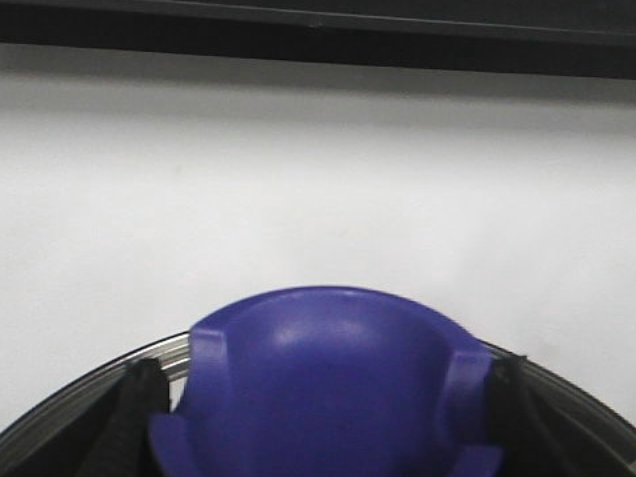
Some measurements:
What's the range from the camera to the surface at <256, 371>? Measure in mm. 126 mm
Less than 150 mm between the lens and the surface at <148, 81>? no
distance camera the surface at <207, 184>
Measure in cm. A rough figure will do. 38 cm
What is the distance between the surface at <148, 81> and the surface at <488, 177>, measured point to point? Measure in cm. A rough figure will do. 21 cm
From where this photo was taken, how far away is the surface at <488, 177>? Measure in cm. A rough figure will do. 42 cm
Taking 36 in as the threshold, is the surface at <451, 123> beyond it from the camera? no
